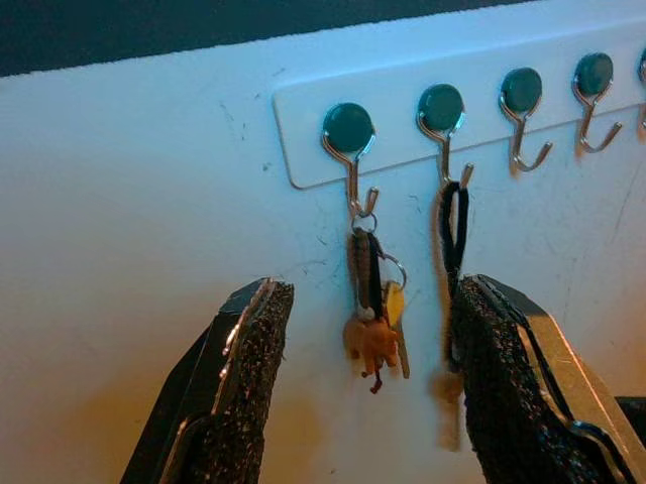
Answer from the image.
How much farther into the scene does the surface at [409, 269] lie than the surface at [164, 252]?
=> 32 mm
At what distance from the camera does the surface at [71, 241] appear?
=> 146 mm
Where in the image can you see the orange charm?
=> [377, 332]
